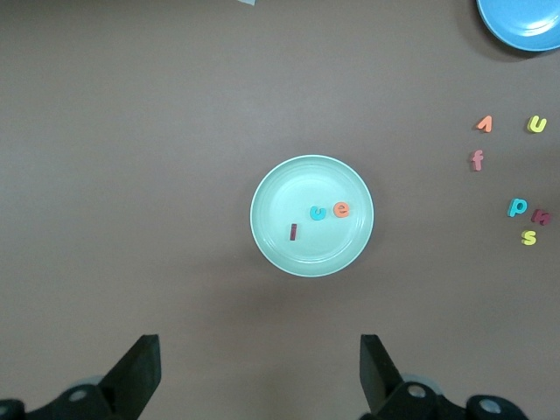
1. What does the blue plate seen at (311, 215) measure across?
About 19.6 cm.
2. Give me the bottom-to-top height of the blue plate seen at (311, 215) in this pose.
It's 2.2 cm tall.
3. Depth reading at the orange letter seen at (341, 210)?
Its depth is about 55.6 cm.
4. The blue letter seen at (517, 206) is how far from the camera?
About 56.4 cm.
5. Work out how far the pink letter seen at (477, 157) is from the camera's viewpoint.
About 54.8 cm from the camera.
